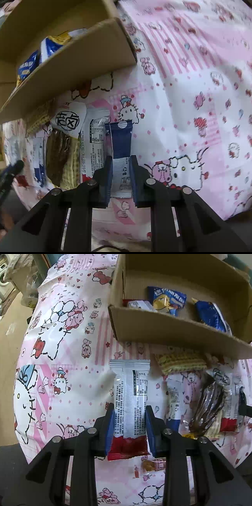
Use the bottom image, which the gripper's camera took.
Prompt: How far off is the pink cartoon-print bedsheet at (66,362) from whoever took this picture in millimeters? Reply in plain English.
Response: I'd estimate 158 mm.

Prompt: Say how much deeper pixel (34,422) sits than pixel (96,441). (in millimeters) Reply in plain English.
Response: It's 64 mm farther away.

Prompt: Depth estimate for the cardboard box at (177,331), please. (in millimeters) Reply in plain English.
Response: Somewhere near 109 mm.

